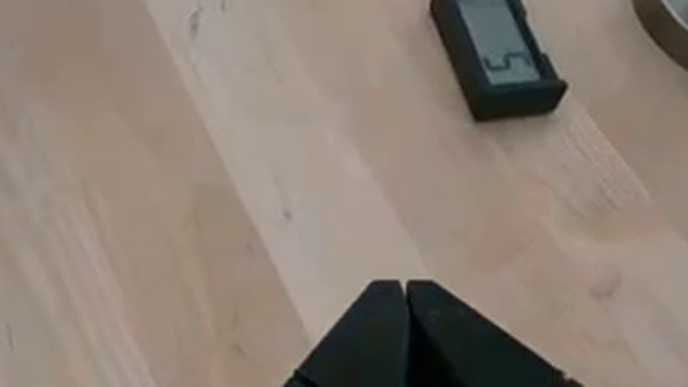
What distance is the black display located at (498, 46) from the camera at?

From the viewpoint of this photo, the black display located at (498, 46) is 30.3 centimeters away.

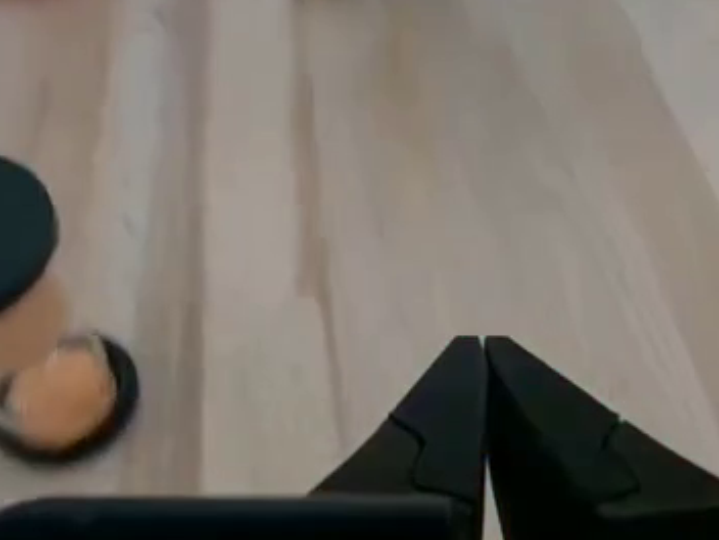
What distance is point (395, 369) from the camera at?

From the viewpoint of this photo, point (395, 369) is 24.6 centimeters away.

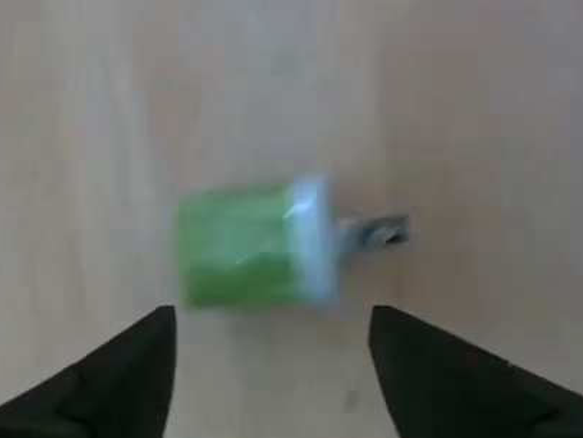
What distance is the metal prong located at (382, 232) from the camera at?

From the viewpoint of this photo, the metal prong located at (382, 232) is 11.9 centimeters away.

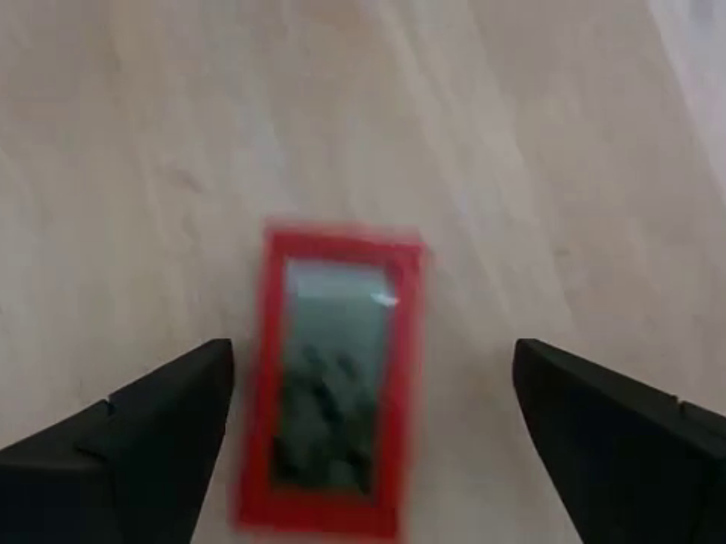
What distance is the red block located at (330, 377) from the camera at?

From the viewpoint of this photo, the red block located at (330, 377) is 11.0 centimeters away.

